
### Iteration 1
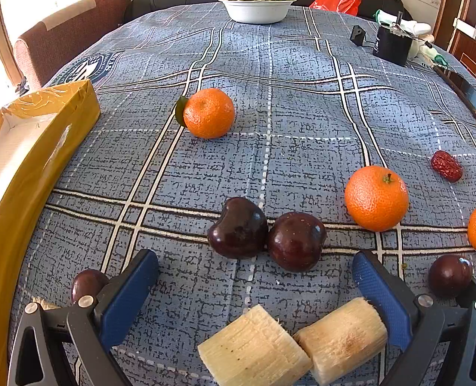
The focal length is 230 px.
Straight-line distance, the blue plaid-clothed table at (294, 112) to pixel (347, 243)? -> roughly 4.3 inches
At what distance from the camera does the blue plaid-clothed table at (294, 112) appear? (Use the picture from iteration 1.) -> roughly 6.7 inches

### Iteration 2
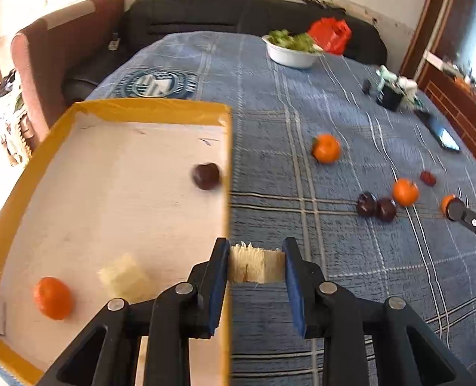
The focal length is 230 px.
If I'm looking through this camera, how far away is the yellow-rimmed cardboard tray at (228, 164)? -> roughly 8.4 inches
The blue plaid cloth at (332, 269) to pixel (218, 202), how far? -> roughly 5.0 inches
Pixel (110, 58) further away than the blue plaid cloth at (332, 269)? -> yes

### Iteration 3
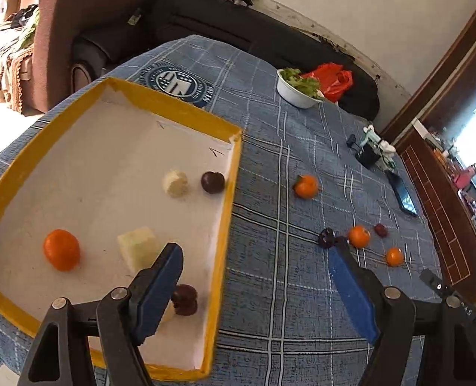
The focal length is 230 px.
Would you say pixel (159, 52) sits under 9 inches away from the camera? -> no
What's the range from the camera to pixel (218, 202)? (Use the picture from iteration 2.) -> roughly 8.8 inches
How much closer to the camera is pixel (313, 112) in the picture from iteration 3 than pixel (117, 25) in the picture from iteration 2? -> 21.5 inches
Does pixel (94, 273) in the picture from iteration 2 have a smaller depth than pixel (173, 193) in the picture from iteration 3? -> yes
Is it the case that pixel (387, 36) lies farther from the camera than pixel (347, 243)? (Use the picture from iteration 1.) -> yes
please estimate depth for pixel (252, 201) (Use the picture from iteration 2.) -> roughly 9.2 inches
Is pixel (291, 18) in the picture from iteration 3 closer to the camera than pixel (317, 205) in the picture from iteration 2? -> no
